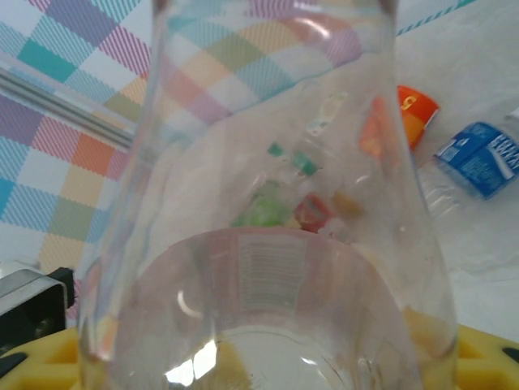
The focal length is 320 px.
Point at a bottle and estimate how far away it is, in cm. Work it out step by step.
Position in the image: (476, 164)
Endpoints: (459, 133), (494, 194)
Apparent size = √((494 − 459)² + (194 − 133)²) = 70 px
Real size ≈ 6.3 cm
Depth = focal length × real size / apparent size = 320 × 6.3 / 70 = 28.8 cm
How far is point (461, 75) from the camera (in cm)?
37.6
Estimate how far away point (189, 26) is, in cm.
35.3
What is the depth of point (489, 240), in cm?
30.2
